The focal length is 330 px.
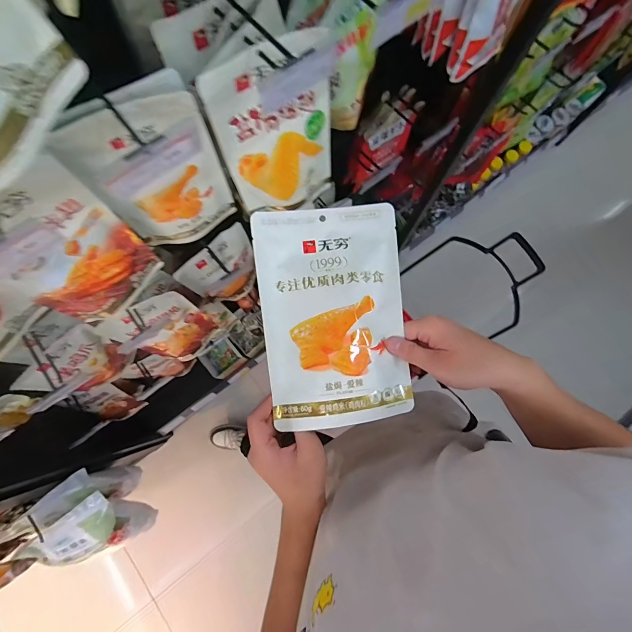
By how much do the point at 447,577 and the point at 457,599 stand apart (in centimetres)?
1.4

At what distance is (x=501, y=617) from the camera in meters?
0.19

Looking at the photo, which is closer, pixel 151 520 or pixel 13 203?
pixel 13 203

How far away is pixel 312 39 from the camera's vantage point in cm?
38.1

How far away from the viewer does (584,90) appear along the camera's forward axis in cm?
171.6

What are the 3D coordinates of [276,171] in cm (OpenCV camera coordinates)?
(-6.0, -22.1, 51.1)

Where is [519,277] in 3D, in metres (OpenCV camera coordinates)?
(0.629, -0.120, 1.029)

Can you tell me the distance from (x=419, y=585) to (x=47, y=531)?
988 mm

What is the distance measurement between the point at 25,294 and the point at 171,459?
4.462 ft

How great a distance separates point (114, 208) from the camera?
0.50 m

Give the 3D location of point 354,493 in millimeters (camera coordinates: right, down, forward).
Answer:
(43, 199, 374)

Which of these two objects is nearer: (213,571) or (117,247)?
(117,247)

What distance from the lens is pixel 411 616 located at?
207 mm

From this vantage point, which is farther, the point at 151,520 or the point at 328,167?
the point at 151,520

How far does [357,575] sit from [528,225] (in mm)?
2208

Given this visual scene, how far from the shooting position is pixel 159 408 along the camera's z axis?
4.165 feet

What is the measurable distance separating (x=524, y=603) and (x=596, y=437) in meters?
0.23

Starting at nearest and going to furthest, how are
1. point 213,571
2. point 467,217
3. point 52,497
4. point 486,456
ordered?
point 486,456
point 52,497
point 213,571
point 467,217

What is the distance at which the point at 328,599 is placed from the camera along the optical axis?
0.25 m

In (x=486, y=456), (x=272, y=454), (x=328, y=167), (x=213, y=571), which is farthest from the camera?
(x=213, y=571)

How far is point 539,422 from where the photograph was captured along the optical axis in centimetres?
35.8

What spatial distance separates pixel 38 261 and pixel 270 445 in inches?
14.53

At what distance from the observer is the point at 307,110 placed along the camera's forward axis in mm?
460
